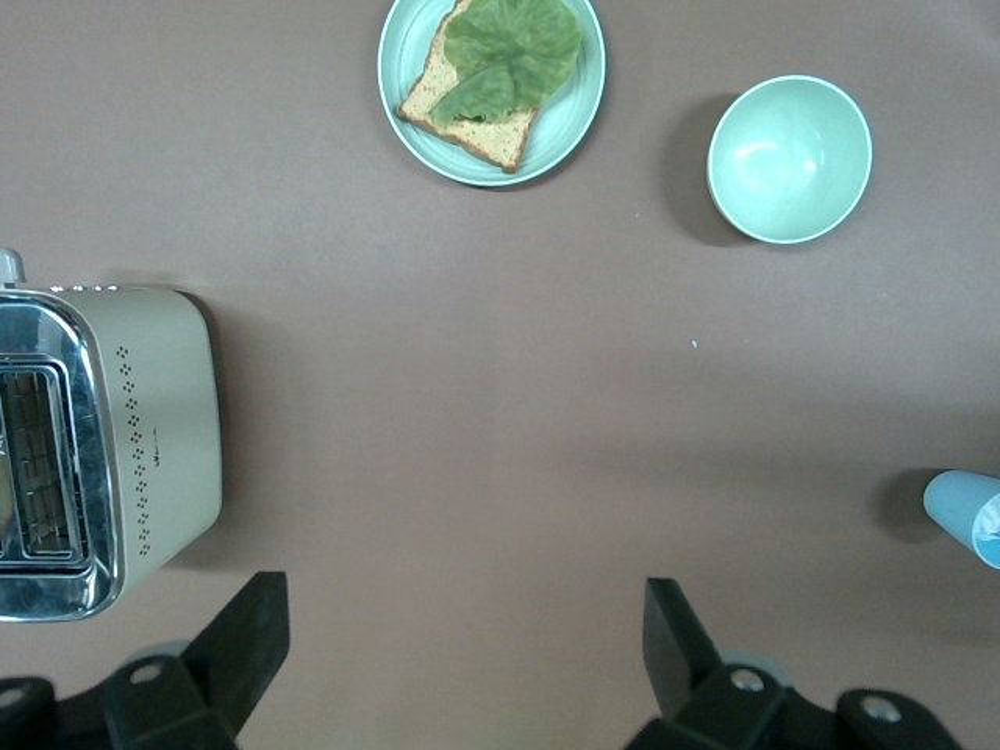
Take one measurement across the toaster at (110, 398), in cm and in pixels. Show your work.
Real span: about 25.3 cm
Edges: (110, 286), (110, 605)
Span in the image = 605 - 286 = 319 px
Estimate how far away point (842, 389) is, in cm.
58.3
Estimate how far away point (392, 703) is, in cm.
65.5
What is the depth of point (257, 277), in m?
0.583
